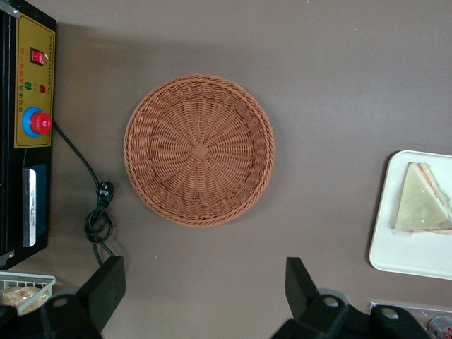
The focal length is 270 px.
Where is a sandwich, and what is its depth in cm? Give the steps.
Location: (423, 199)
Edges: (422, 231), (424, 163)
Size in pixels = √((424 − 422)² + (231 − 163)²) = 68 px
Actual size ≈ 14.6 cm
Depth = focal length × actual size / size in pixels = 270 × 14.6 / 68 = 58.0 cm
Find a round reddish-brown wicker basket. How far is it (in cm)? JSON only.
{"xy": [199, 148], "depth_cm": 56.9}
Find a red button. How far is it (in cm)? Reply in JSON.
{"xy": [35, 123], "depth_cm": 50.6}
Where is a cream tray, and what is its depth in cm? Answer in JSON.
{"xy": [409, 254], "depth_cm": 59.3}
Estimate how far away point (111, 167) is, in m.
0.59
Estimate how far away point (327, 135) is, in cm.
56.7
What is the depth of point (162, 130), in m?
0.57
